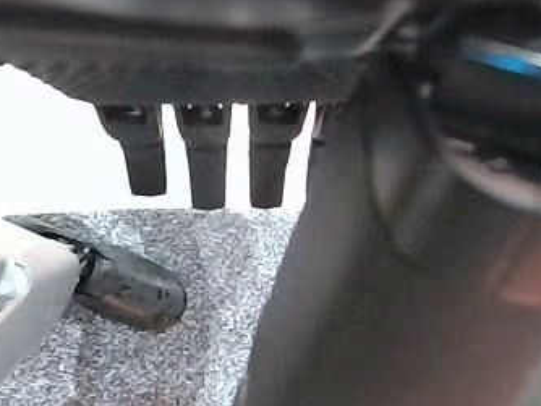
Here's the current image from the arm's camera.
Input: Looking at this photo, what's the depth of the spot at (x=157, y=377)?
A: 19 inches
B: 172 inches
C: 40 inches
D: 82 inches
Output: A
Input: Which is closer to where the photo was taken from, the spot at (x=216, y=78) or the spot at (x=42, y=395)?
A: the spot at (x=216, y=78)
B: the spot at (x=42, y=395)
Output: A
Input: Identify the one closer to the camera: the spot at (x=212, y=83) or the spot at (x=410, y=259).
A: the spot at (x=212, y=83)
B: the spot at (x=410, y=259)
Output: B
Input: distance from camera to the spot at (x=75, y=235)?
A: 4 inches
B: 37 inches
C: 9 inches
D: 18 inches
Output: D
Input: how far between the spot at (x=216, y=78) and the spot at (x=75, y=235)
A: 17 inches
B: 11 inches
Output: A
